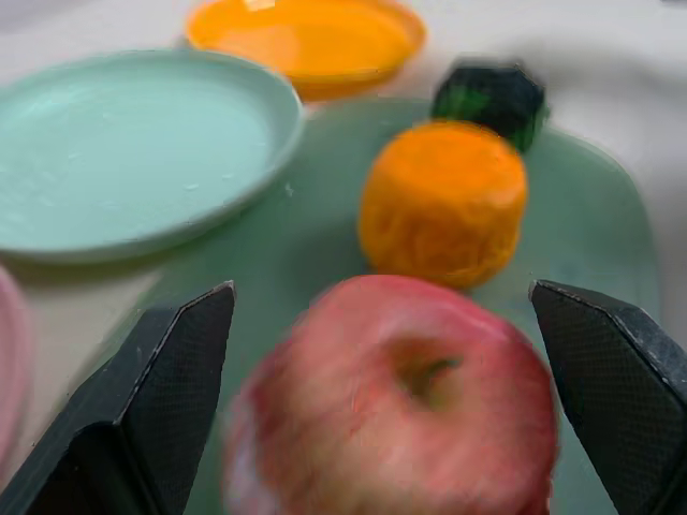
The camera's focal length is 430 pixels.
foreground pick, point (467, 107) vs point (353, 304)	Point (353, 304)
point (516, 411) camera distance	8 cm
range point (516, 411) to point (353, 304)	4 cm
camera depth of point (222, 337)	9 cm
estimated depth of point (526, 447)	8 cm
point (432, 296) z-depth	10 cm
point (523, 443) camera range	8 cm
